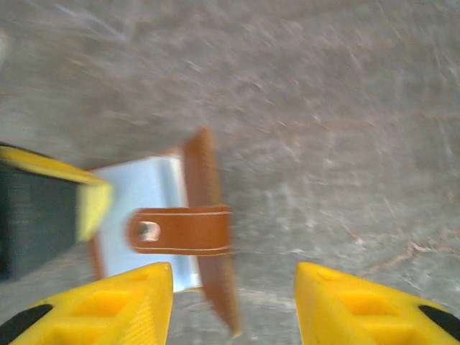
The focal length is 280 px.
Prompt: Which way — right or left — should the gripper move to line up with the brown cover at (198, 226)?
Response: left

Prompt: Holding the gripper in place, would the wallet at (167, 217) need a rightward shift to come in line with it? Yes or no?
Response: Yes.

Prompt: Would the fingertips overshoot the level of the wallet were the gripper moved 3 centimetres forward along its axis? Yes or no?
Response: No.

